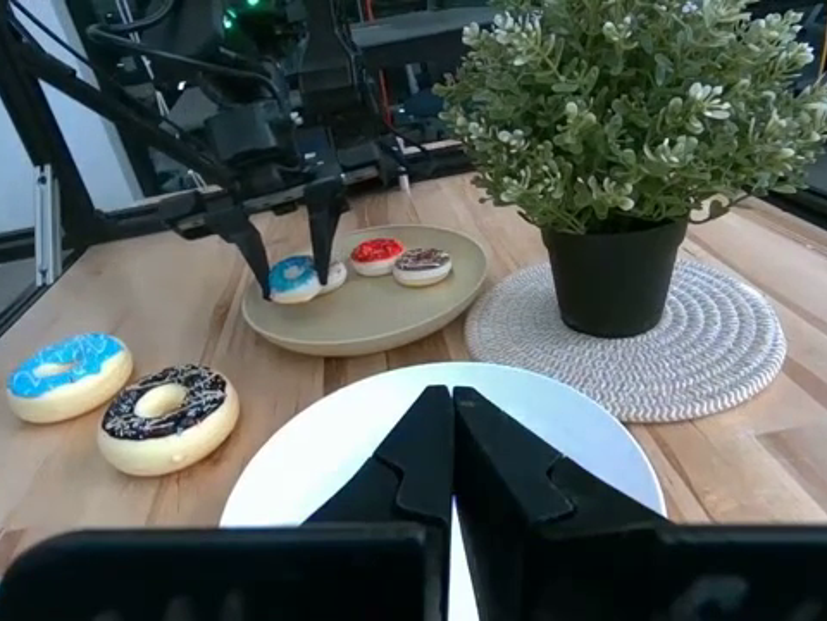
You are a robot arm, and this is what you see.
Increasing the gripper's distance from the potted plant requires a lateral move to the left.
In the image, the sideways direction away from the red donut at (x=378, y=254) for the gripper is right.
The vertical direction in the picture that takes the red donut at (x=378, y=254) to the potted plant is up.
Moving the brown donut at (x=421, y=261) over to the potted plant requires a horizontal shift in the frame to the right.
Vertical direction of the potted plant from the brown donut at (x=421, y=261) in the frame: up
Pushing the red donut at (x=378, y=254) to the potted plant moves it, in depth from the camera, closer
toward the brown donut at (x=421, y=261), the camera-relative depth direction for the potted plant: farther
